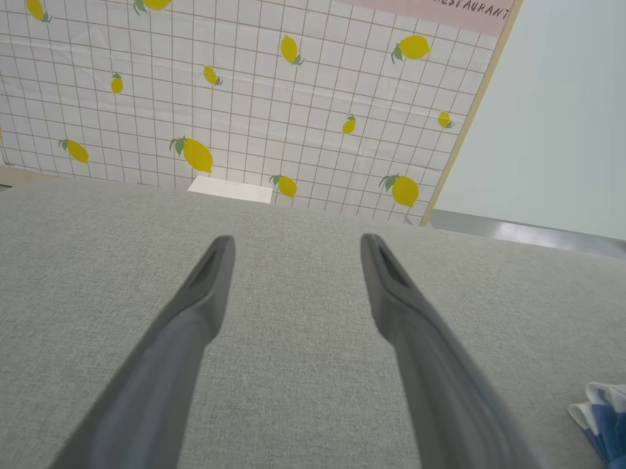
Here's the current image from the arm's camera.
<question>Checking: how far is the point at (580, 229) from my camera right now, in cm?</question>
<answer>121.4</answer>
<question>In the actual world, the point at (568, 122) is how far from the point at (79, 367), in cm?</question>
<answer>128.1</answer>
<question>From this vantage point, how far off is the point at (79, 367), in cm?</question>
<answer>17.0</answer>
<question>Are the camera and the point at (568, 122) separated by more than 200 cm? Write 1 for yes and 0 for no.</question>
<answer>0</answer>
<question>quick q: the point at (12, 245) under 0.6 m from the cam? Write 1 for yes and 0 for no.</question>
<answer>1</answer>
